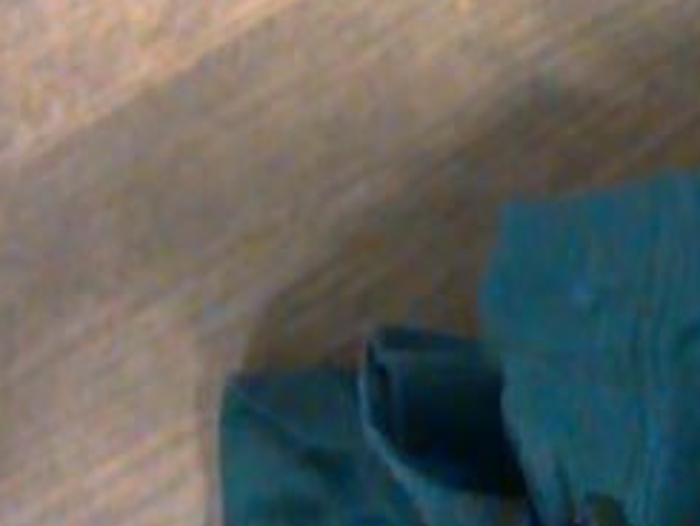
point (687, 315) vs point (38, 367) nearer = point (687, 315)
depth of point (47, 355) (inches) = 8
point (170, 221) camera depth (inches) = 8
